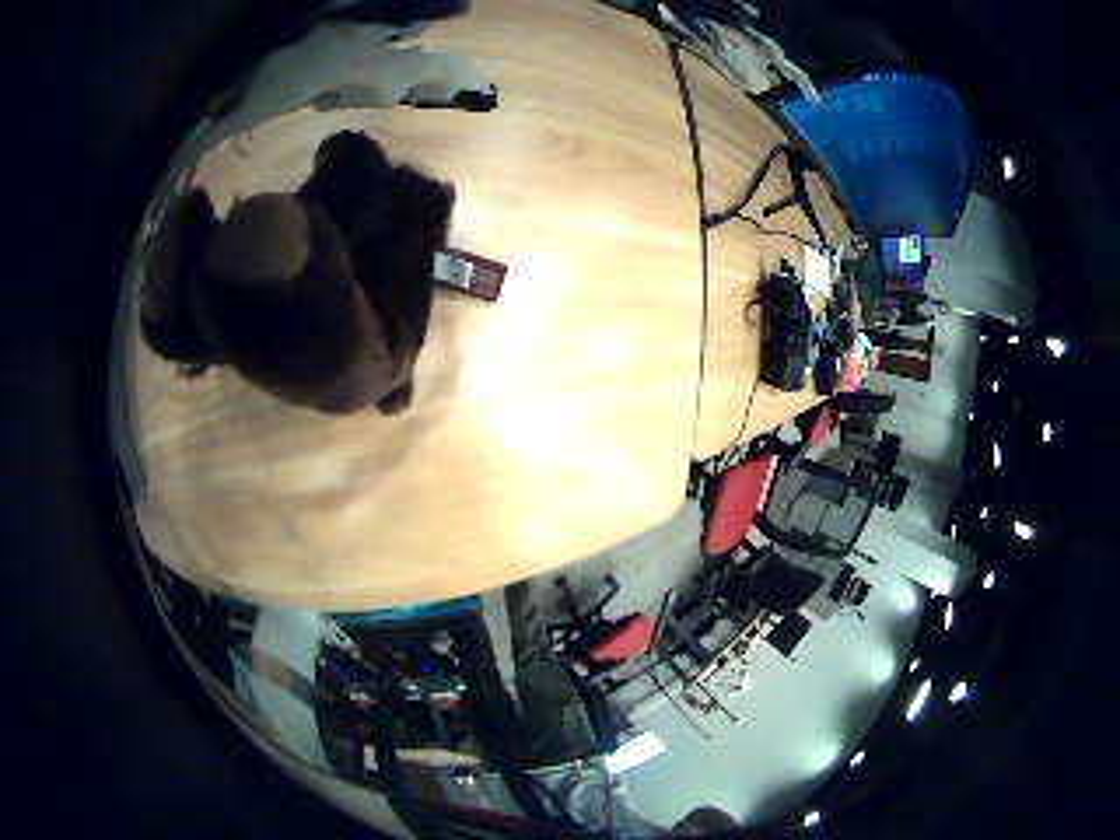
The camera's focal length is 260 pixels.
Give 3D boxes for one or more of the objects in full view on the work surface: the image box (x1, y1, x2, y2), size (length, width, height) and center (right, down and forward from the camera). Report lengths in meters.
1. brown chocolate bar: [434, 248, 508, 301], [0.043, 0.026, 0.030], [-0.057, -0.089, 0.142] m

